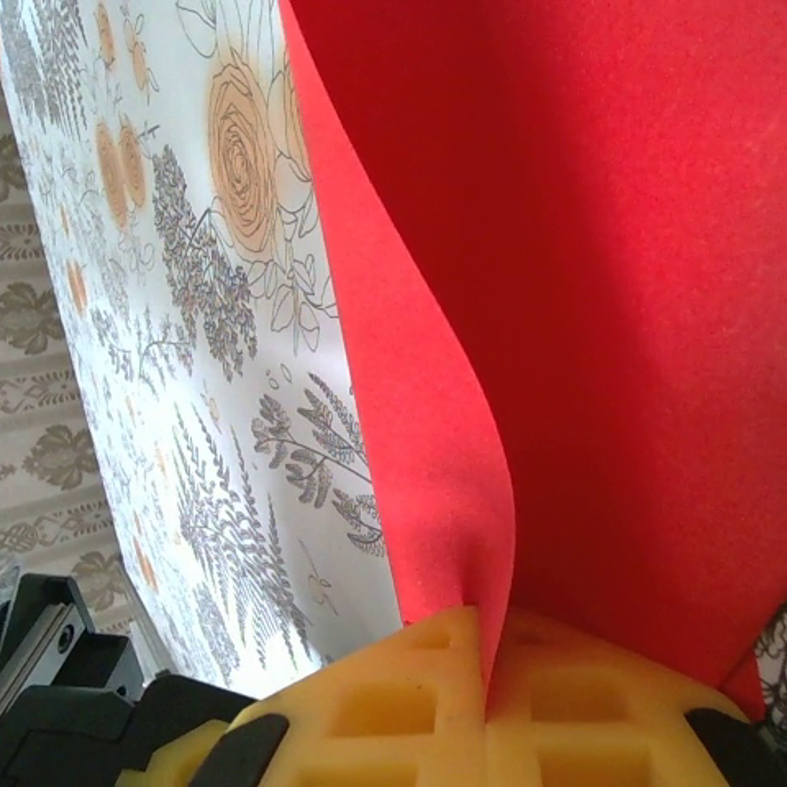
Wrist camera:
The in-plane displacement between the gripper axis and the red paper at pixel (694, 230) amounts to 17 mm to the right and 61 mm up.
